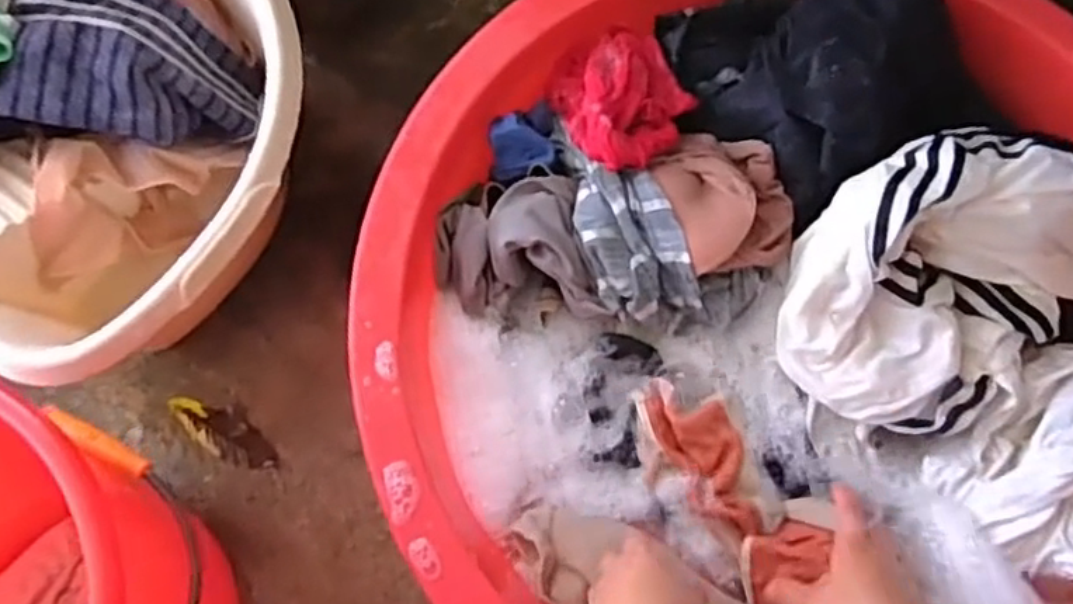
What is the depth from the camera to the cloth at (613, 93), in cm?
73.6
